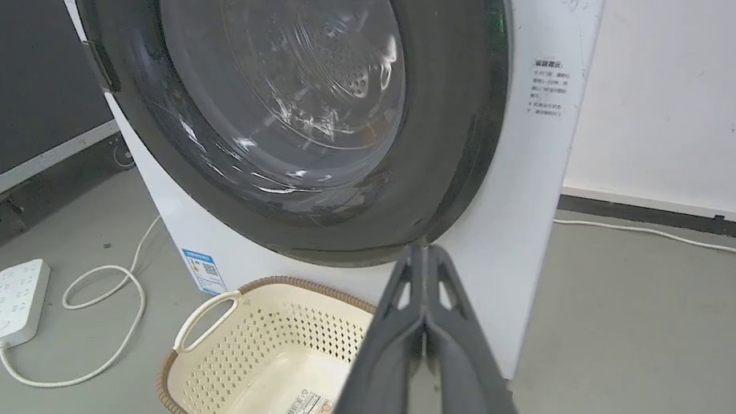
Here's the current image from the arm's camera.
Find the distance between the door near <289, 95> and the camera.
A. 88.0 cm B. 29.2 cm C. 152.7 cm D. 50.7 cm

D.

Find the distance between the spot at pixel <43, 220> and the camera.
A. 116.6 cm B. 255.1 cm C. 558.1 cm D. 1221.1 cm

A.

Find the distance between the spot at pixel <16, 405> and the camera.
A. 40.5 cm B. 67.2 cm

B.

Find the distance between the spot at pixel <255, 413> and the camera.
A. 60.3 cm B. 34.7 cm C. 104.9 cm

A.

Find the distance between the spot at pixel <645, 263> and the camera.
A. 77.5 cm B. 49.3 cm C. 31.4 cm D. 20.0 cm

A.

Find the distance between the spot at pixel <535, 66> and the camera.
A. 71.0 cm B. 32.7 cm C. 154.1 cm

B.

